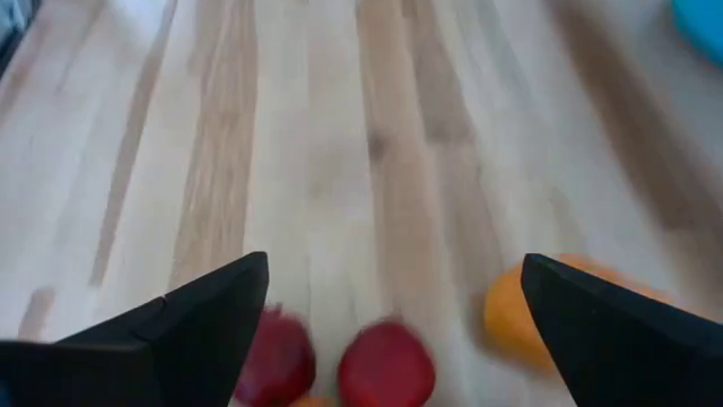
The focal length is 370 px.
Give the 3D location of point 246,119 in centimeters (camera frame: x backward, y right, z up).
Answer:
(-28.9, -9.2, 6.8)

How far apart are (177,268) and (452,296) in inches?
6.77

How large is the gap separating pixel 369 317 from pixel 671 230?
19.9 cm

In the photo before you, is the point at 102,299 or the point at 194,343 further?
the point at 102,299

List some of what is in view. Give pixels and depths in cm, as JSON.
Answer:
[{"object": "orange", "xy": [512, 315], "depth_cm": 17.7}]

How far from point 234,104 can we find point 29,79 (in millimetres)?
193

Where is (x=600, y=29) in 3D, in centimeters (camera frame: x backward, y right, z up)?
(-31.9, 20.7, 15.5)

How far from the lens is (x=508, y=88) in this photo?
29.2 cm

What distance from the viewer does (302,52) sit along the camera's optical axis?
0.322 metres

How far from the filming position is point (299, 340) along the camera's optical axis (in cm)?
17.7

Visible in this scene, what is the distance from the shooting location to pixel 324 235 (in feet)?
0.785

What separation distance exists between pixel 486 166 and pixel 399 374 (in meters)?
0.156

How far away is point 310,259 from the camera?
23.2 centimetres

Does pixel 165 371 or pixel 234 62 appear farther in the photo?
pixel 234 62

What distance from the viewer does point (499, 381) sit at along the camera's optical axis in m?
0.195

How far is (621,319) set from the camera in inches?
2.77

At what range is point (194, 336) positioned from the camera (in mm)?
69

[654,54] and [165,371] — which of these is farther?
[654,54]
